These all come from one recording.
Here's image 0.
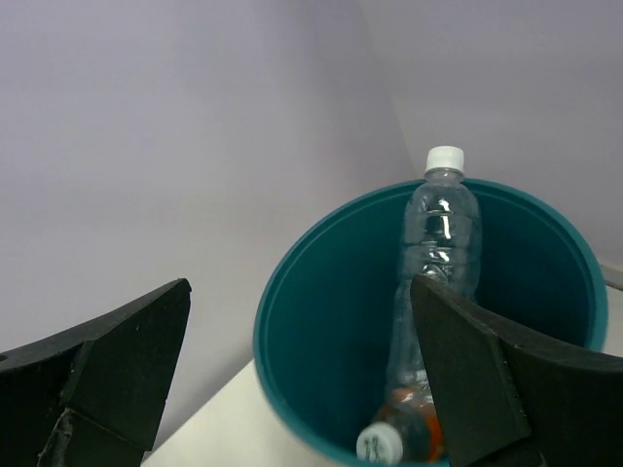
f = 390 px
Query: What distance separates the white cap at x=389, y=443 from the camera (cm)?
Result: 22.6 cm
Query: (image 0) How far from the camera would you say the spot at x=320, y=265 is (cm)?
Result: 36.4 cm
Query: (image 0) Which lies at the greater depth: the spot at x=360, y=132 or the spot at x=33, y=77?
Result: The spot at x=360, y=132
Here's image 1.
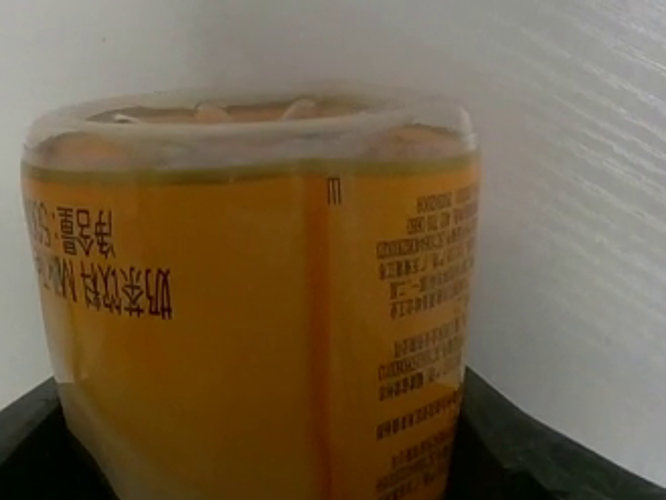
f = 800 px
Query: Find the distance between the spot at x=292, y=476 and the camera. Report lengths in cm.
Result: 9.7 cm
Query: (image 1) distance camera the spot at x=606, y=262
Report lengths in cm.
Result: 15.1 cm
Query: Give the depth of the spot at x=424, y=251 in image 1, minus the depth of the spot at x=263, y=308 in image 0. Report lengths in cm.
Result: -21.4 cm
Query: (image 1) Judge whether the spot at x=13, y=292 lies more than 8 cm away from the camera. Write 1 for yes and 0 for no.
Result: 1
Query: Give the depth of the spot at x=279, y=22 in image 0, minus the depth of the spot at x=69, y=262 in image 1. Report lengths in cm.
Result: 39.1 cm
